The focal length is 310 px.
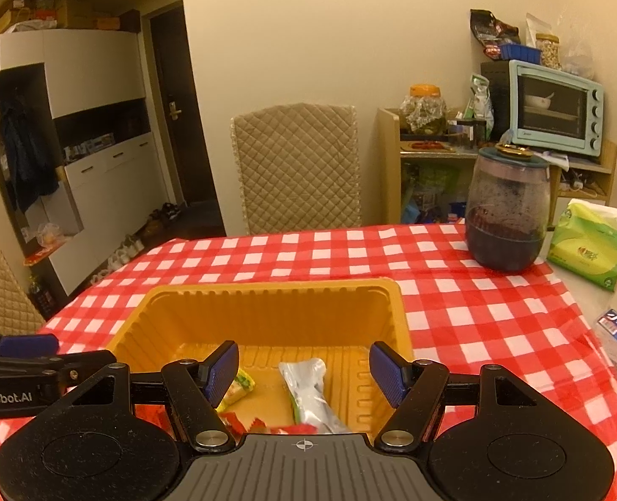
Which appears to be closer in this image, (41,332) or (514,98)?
(41,332)

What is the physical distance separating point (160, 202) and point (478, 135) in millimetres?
2802

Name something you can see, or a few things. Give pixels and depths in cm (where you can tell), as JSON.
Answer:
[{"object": "dark glass jar", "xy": [508, 212]}, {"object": "toaster oven", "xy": [557, 106]}, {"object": "yellow-green candy", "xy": [239, 387]}, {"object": "green tissue pack", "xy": [588, 245]}, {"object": "orange plastic tray", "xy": [271, 288], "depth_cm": 30.6}, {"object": "silver packet", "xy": [307, 391], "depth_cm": 23.8}]

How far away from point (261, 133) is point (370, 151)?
0.45m

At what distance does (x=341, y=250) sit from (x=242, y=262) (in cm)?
15.5

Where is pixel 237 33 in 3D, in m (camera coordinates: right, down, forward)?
(-0.283, -0.885, 1.038)

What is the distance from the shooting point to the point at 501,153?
13.58 inches

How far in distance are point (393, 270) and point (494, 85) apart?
95.0 centimetres

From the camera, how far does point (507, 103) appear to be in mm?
819

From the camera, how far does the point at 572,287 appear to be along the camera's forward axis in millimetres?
332

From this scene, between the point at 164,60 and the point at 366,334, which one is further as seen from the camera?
the point at 164,60

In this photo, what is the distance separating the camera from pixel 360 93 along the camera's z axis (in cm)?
111.5

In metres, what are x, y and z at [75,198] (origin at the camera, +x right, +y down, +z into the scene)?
(-1.635, -0.401, 1.772)

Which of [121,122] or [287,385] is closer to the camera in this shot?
[287,385]

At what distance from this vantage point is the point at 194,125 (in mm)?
2773

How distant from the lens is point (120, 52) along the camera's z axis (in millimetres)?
2028

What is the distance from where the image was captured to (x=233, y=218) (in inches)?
56.50

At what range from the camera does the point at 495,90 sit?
87.9 cm
